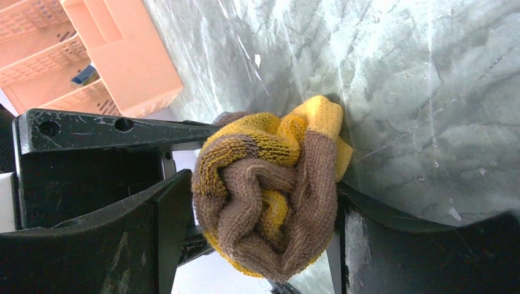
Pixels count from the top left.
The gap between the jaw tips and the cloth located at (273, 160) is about 2 inches.
